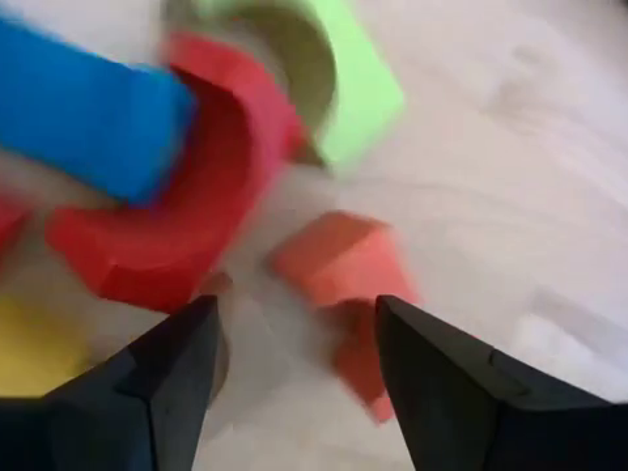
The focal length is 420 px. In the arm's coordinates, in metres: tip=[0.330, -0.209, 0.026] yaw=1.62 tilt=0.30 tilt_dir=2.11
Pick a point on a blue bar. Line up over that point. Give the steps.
Blue bar: pixel (7, 84)
Spot straight below the gripper: (261, 272)
Offset right in the image ≈ -0.062 m
Offset up in the image ≈ 0.054 m
Image right, in the arm's axes = (cos(yaw), sin(yaw)) = (cos(1.62), sin(1.62)) = (-0.049, 0.999)
Image up, in the arm's axes = (-sin(yaw), cos(yaw)) = (-0.999, -0.049)
Move = offset right × image right + offset up × image up = -0.062 × (-0.049, 0.999) + 0.054 × (-0.999, -0.049) = (-0.051, -0.065) m
New position = tip + move = (0.330, -0.209) + (-0.051, -0.065) = (0.279, -0.274) m
Length of the move = √((-0.051)² + (-0.065)²) = 0.083 m
Lined up before the move (within 0.02 m)? 0.083 ≥ 0.02, so no
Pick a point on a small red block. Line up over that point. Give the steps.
Small red block: pixel (352, 267)
Spot straight below the gripper: (261, 272)
Offset right in the image ≈ 0.017 m
Offset up in the image ≈ 0.009 m
Image right, in the arm's axes = (cos(yaw), sin(yaw)) = (cos(1.62), sin(1.62)) = (-0.049, 0.999)
Image up, in the arm's axes = (-sin(yaw), cos(yaw)) = (-0.999, -0.049)
Move = offset right × image right + offset up × image up = 0.017 × (-0.049, 0.999) + 0.009 × (-0.999, -0.049) = (-0.010, 0.017) m
New position = tip + move = (0.330, -0.209) + (-0.010, 0.017) = (0.320, -0.192) m
Length of the move = √((-0.010)² + 0.017²) = 0.01972 m
Lined up before the move (within 0.02 m)? 0.01972 < 0.02, so yes
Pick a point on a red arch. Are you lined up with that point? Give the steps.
Red arch: pixel (190, 196)
Spot straight below the gripper: (261, 272)
Offset right in the image ≈ -0.026 m
Offset up in the image ≈ 0.029 m
Image right, in the arm's axes = (cos(yaw), sin(yaw)) = (cos(1.62), sin(1.62)) = (-0.049, 0.999)
Image up, in the arm's axes = (-sin(yaw), cos(yaw)) = (-0.999, -0.049)
Move = offset right × image right + offset up × image up = -0.026 × (-0.049, 0.999) + 0.029 × (-0.999, -0.049) = (-0.028, -0.027) m
New position = tip + move = (0.330, -0.209) + (-0.028, -0.027) = (0.302, -0.236) m
Length of the move = √((-0.028)² + (-0.027)²) = 0.039 m
Lined up (within 0.02 m)? 0.039 ≥ 0.02, so no
